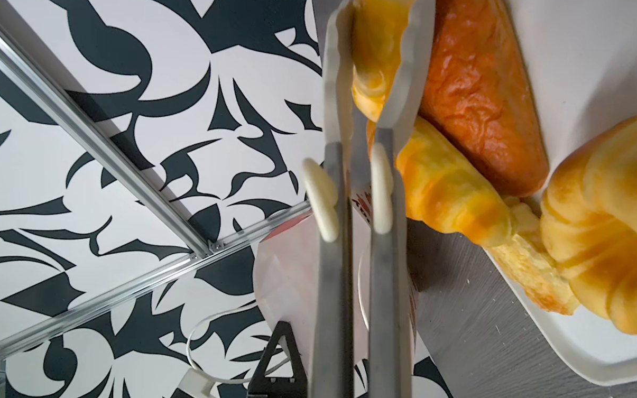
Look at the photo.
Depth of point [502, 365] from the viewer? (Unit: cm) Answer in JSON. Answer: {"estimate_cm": 39.0}
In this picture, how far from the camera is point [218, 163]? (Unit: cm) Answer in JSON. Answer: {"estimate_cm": 80.2}
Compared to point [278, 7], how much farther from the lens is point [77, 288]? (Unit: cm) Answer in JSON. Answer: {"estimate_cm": 30.7}
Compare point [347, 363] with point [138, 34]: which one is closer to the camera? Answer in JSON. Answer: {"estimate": "point [347, 363]"}
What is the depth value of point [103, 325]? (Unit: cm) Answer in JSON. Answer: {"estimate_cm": 95.2}
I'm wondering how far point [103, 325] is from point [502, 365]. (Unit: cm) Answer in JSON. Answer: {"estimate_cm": 94.6}
